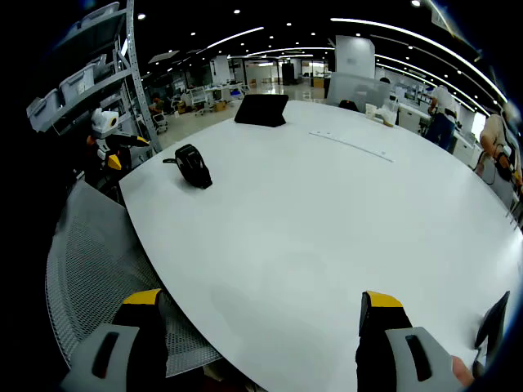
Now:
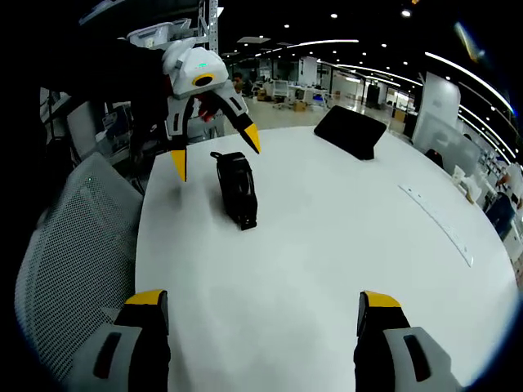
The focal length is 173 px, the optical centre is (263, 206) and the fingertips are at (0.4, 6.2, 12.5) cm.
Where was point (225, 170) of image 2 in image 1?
[181, 157]
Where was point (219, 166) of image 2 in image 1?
[177, 156]
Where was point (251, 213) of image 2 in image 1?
[207, 177]
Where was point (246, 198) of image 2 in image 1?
[200, 170]
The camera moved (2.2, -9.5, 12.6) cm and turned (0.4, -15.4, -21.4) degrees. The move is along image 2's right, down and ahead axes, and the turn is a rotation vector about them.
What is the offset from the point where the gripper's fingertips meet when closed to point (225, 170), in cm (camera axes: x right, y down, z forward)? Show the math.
In image 1: (181, 157)
Lens distortion: too large to triangulate
Depth ≈ 23.8 cm
Right of the camera ≈ -5.4 cm
Down from the camera ≈ -5.2 cm
From the fingertips = (right, down, depth) − fingertips = (-5.4, -5.2, 23.8) − (0.4, 6.2, 12.5) = (-5.8, -11.4, 11.3) cm
If I closed now, would that point be between the fingertips? no
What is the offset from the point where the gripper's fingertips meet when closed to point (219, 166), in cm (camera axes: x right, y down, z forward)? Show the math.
In image 1: (177, 156)
Lens distortion: too large to triangulate
Depth ≈ 24.6 cm
Right of the camera ≈ -6.5 cm
Down from the camera ≈ -6.0 cm
From the fingertips = (right, down, depth) − fingertips = (-6.5, -6.0, 24.6) − (0.4, 6.2, 12.5) = (-6.9, -12.2, 12.1) cm
If I closed now, would that point be between the fingertips? no
